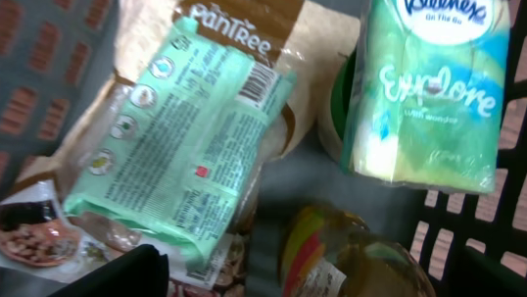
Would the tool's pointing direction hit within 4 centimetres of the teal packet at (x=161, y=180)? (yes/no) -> no
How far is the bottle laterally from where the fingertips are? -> right: 2 centimetres
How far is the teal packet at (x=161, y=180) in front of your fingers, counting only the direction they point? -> 6 centimetres
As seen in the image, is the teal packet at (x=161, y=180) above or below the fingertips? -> above
